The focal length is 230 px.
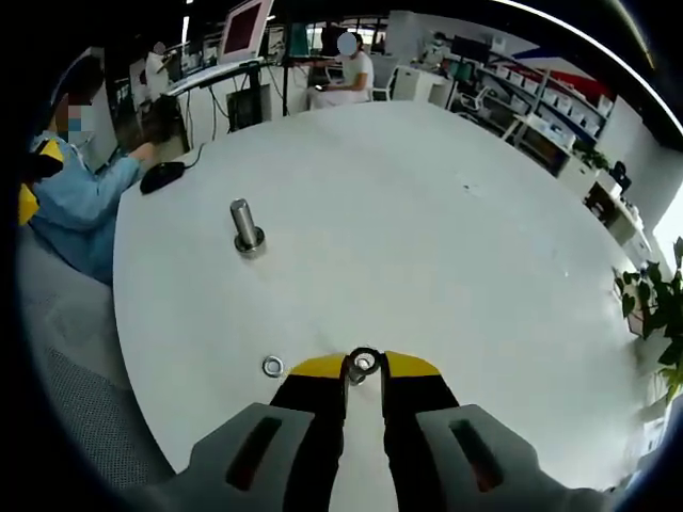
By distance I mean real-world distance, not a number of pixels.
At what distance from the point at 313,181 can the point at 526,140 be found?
4966 mm

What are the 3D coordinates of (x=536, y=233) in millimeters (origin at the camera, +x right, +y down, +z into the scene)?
(349, -41, 339)

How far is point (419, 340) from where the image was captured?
200 millimetres

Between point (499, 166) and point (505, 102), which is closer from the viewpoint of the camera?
point (499, 166)

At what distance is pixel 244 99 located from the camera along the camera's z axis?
150.2 centimetres

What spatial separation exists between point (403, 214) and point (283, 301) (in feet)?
0.64

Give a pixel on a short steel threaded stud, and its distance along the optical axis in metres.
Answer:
(248,227), 0.207 metres

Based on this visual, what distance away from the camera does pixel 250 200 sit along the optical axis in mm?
293

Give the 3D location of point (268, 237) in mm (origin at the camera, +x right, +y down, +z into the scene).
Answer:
(-107, -20, 255)

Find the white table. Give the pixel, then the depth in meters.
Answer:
(426, 213), 0.315 meters

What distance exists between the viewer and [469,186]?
1.282 feet

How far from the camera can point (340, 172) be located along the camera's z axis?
14.00 inches

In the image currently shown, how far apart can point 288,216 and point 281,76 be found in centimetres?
199.4

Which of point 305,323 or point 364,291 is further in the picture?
point 364,291

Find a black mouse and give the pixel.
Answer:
(162, 178)

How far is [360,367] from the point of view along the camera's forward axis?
11.4 centimetres

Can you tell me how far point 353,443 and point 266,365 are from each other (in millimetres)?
101

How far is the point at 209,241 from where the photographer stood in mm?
241

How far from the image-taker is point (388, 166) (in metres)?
0.39

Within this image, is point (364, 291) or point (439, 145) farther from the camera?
point (439, 145)

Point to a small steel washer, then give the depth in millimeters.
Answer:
(364, 364), 115 millimeters
